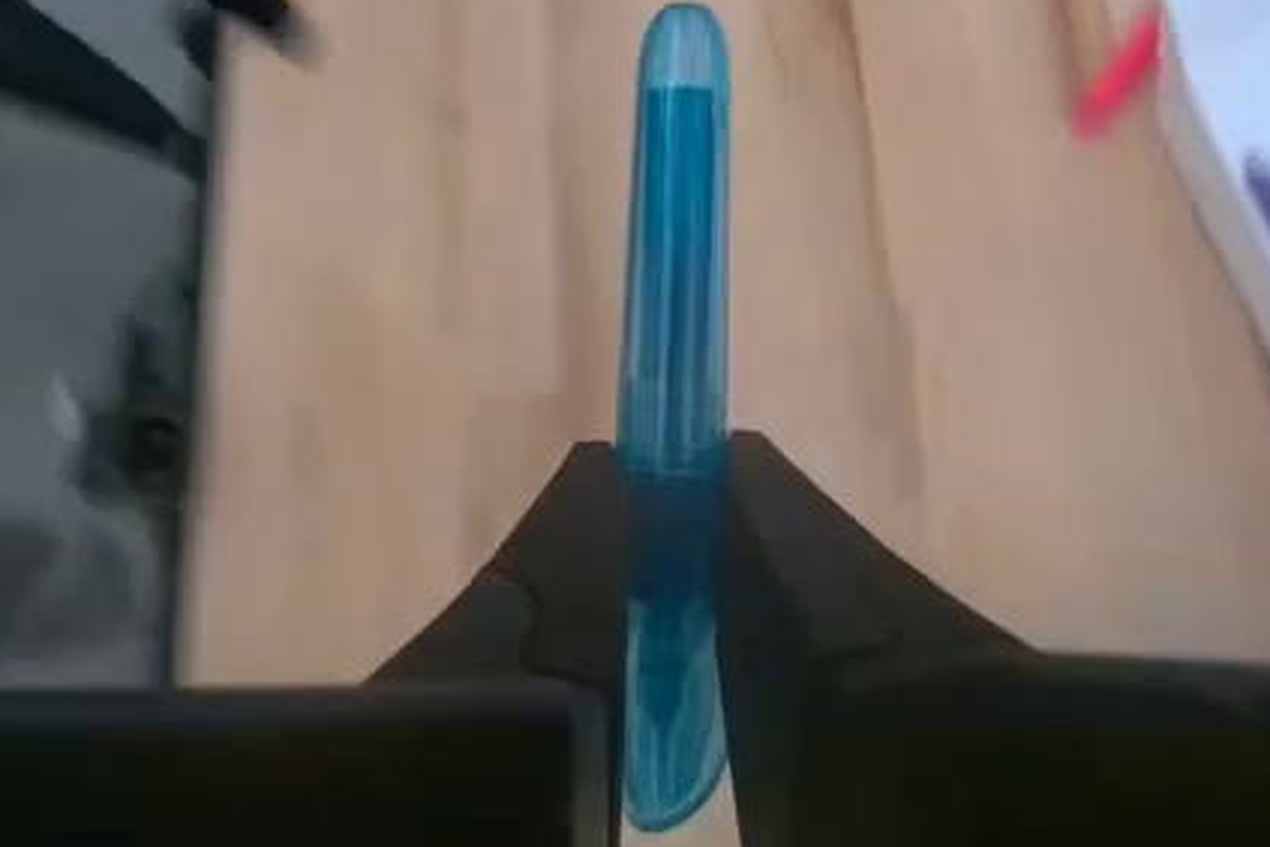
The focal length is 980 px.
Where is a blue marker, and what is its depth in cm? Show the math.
Pixel: (677, 340)
Opposite edges: (617, 417), (725, 417)
Span in the image = 725 - 617 = 108 px
Physical span ~ 1.1 cm
Distance = focal length * physical span / span in the image = 980 * 1.1 / 108 = 10.0 cm
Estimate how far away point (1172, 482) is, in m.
0.323
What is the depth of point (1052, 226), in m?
0.359
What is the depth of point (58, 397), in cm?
48.1
